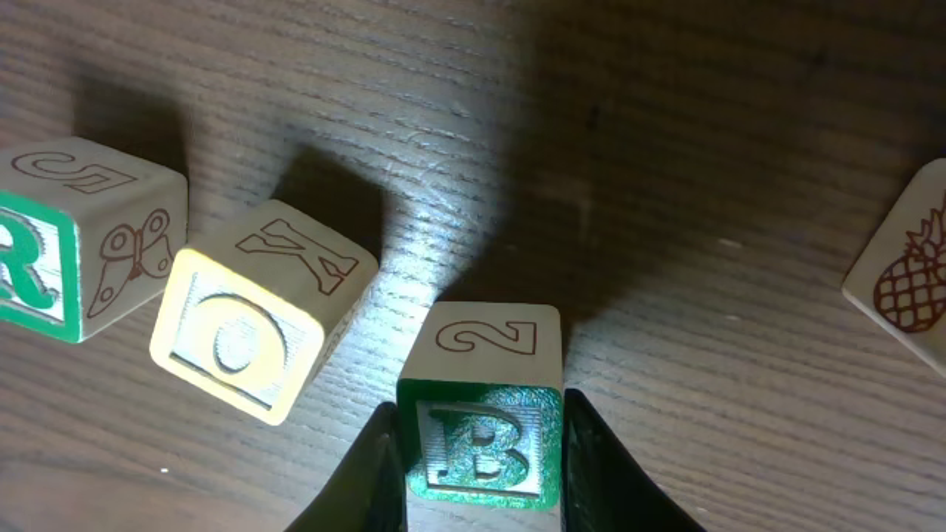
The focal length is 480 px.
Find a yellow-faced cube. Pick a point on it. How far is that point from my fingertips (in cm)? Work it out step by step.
Where the fingertips would meet: at (467, 439), depth: about 9.5 cm
Yellow-faced cube: at (271, 278), depth: about 8.6 cm
Forward = object depth - fingertip depth = 8.6 - 9.5 = -0.9 cm
Right of the fingertips: about -3.5 cm
Down from the fingertips: about -3.2 cm
Straight-line distance = sqrt(forward^2 + right^2 + down^2) = sqrt((-0.9)^2 + (-3.5)^2 + (-3.2)^2) = 4.8 cm
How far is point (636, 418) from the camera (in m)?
0.117
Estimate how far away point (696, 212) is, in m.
0.096
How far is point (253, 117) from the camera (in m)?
0.102
